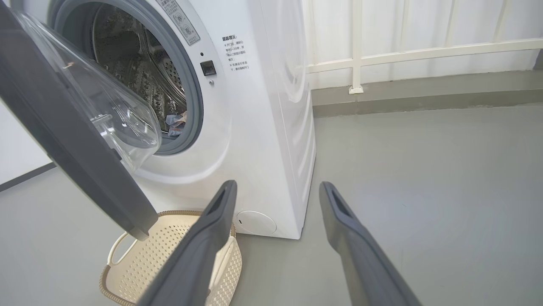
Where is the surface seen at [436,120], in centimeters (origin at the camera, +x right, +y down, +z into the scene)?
(64.1, -12.4, 78.7)

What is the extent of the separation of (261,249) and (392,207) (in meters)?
0.353

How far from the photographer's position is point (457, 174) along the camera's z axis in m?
0.566

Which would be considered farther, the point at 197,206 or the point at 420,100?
the point at 420,100

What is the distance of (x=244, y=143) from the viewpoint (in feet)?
1.195

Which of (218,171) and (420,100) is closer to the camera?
(218,171)

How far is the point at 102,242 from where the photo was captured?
682 mm

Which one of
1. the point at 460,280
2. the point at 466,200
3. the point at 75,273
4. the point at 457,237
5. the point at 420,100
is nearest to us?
the point at 460,280

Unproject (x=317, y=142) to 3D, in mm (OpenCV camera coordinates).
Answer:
(190, -40, 848)

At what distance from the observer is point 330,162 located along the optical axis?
0.725m

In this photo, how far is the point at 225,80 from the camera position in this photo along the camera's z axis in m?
0.323

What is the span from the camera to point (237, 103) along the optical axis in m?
0.323

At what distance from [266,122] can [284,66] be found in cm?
12.4

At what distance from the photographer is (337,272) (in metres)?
0.431

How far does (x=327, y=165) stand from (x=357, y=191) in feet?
0.480

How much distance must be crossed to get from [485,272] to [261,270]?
17.30 inches

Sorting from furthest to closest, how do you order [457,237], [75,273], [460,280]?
[75,273], [457,237], [460,280]

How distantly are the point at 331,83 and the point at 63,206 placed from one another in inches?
54.98

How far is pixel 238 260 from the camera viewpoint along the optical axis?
43.4 cm

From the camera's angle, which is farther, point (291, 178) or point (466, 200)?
point (466, 200)

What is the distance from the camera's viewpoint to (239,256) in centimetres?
43.7

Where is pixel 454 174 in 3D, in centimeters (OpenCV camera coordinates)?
(51.4, 6.4, 56.5)

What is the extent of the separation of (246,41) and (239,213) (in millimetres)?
368
